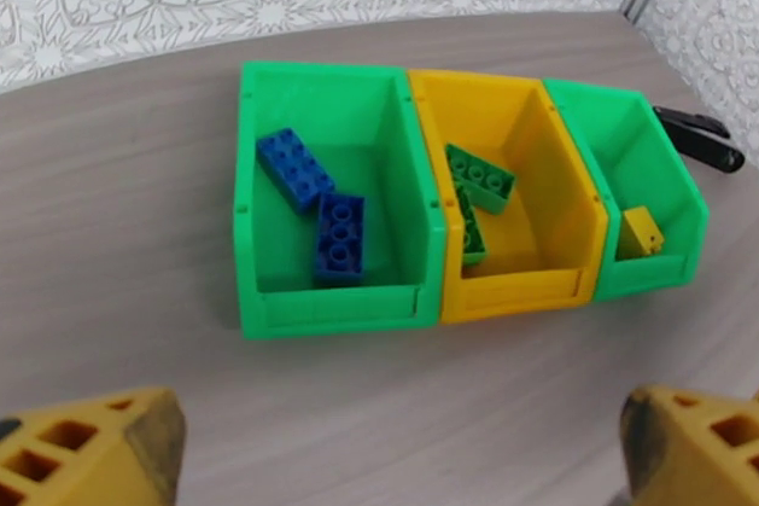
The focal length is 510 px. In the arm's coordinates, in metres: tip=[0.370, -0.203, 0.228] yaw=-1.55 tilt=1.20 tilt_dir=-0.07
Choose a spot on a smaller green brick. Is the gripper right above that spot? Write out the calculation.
Smaller green brick: at (488, 184)
Going straight down, the gripper lands at: (308, 496)
Offset right in the image ≈ 0.119 m
Offset up in the image ≈ 0.234 m
Image right, in the arm's axes = (cos(yaw), sin(yaw)) = (cos(-1.55), sin(-1.55)) = (0.021, -1.000)
Image up, in the arm's axes = (-sin(yaw), cos(yaw)) = (1.000, 0.021)
Move = offset right · image right + offset up · image up = 0.119 · (0.021, -1.000) + 0.234 · (1.000, 0.021) = (0.236, -0.114) m
New position = tip + move = (0.370, -0.203) + (0.236, -0.114) = (0.606, -0.317) m
Distance to move = √(0.236² + (-0.114)²) = 0.262 m
Lined up (within 0.02 m)? 0.262 ≥ 0.02, so no
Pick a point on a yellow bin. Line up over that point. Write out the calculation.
Yellow bin: at (544, 243)
Going straight down, the gripper lands at: (308, 496)
Offset right in the image ≈ 0.170 m
Offset up in the image ≈ 0.194 m
Image right, in the arm's axes = (cos(yaw), sin(yaw)) = (cos(-1.55), sin(-1.55)) = (0.021, -1.000)
Image up, in the arm's axes = (-sin(yaw), cos(yaw)) = (1.000, 0.021)
Move = offset right · image right + offset up · image up = 0.170 · (0.021, -1.000) + 0.194 · (1.000, 0.021) = (0.198, -0.166) m
New position = tip + move = (0.370, -0.203) + (0.198, -0.166) = (0.568, -0.369) m
Distance to move = √(0.198² + (-0.166)²) = 0.258 m
Already lined up (within 0.02 m)? 0.258 ≥ 0.02, so no
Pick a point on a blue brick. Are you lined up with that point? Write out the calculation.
Blue brick: at (286, 158)
Going straight down, the gripper lands at: (308, 496)
Offset right in the image ≈ -0.037 m
Offset up in the image ≈ 0.230 m
Image right, in the arm's axes = (cos(yaw), sin(yaw)) = (cos(-1.55), sin(-1.55)) = (0.021, -1.000)
Image up, in the arm's axes = (-sin(yaw), cos(yaw)) = (1.000, 0.021)
Move = offset right · image right + offset up · image up = -0.037 · (0.021, -1.000) + 0.230 · (1.000, 0.021) = (0.229, 0.042) m
New position = tip + move = (0.370, -0.203) + (0.229, 0.042) = (0.599, -0.161) m
Distance to move = √(0.229² + 0.042²) = 0.233 m
Lined up (within 0.02 m)? 0.233 ≥ 0.02, so no
